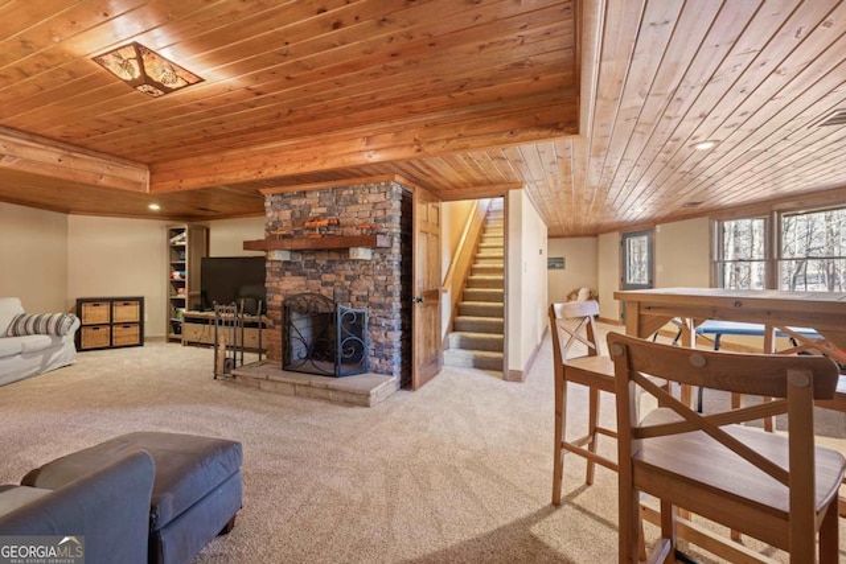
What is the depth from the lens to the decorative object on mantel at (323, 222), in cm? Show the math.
Edges: (303, 222), (339, 222)
Physical size across the view ≈ 37.1 cm
Size in the image = 339 − 303 = 36 px
Focal length ≈ 370 px
Depth = focal length × physical size / size in the image = 370 × 37.1 / 36 = 381.3 cm
